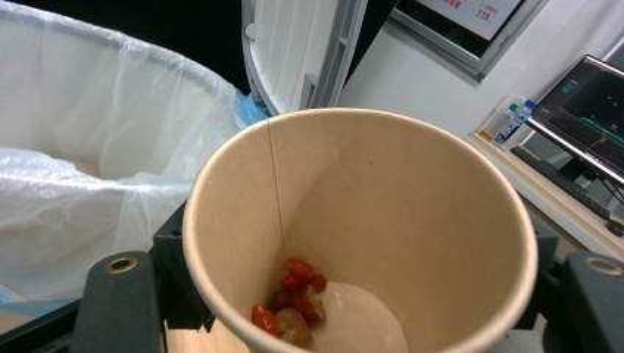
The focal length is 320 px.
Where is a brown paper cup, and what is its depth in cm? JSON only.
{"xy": [359, 227], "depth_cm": 13.2}
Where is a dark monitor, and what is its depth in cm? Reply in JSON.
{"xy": [580, 103], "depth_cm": 143.4}
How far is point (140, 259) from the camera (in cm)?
6.7
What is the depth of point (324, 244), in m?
0.143
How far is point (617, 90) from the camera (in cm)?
135.6
